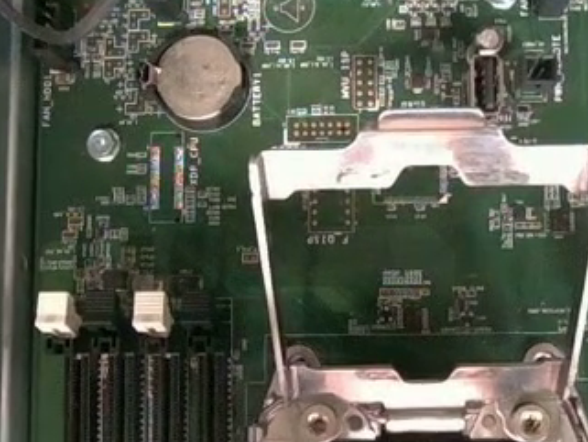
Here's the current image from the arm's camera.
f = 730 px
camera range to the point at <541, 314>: 16.0 cm.
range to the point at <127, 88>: 18.1 cm.
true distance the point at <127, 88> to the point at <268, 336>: 6.8 cm.
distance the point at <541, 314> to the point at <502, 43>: 6.1 cm.
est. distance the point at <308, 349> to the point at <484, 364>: 4.0 cm.
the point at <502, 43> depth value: 15.8 cm.
